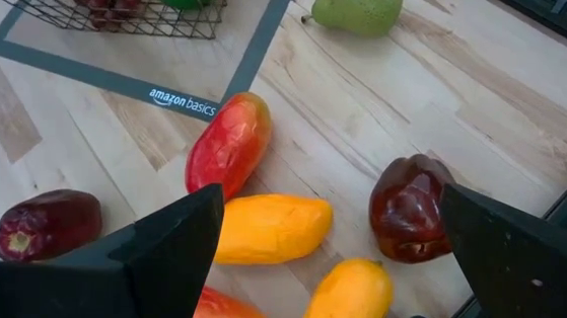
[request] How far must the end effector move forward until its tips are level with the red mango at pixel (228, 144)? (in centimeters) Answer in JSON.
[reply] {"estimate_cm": 17.9}
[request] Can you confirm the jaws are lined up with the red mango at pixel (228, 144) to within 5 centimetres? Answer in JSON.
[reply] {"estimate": false}
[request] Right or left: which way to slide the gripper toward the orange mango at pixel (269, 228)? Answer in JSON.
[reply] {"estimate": "left"}
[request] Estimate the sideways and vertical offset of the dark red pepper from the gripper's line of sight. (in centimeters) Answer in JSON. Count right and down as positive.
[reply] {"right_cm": 6.7, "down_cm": 7.5}
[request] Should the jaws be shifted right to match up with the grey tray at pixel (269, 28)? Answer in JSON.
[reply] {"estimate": false}
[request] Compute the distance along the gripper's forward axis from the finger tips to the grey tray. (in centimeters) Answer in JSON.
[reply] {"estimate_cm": 32.7}
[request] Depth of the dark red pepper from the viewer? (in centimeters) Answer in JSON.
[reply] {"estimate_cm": 23.8}
